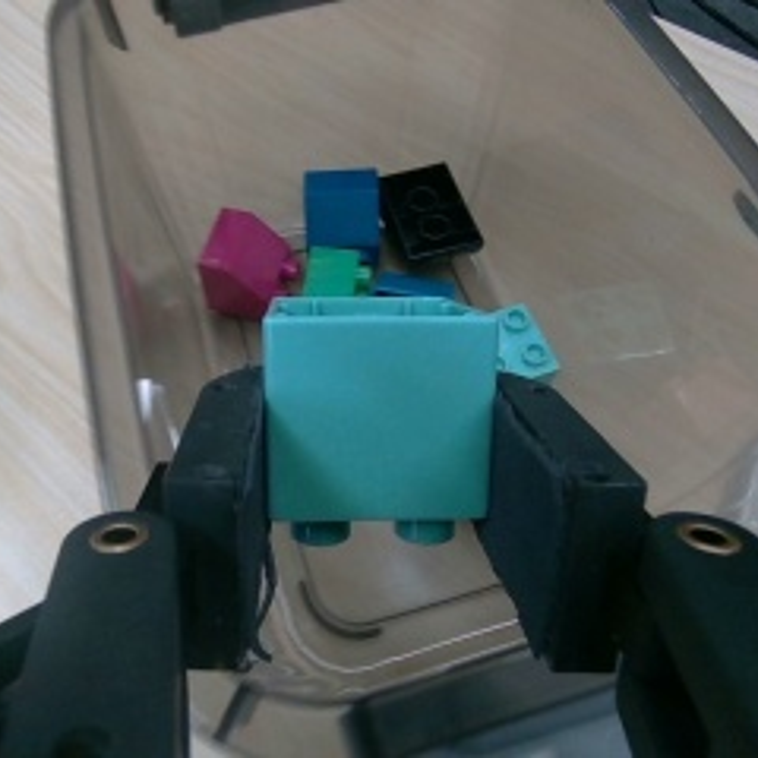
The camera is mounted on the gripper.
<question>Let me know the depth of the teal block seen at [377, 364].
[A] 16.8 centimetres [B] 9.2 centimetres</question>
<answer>[B] 9.2 centimetres</answer>
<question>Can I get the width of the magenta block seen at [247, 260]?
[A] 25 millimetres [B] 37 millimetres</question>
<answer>[B] 37 millimetres</answer>
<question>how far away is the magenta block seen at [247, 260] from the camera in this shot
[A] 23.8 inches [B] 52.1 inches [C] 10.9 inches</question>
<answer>[C] 10.9 inches</answer>
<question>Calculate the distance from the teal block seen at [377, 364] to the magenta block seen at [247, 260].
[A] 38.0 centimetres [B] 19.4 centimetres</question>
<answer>[B] 19.4 centimetres</answer>
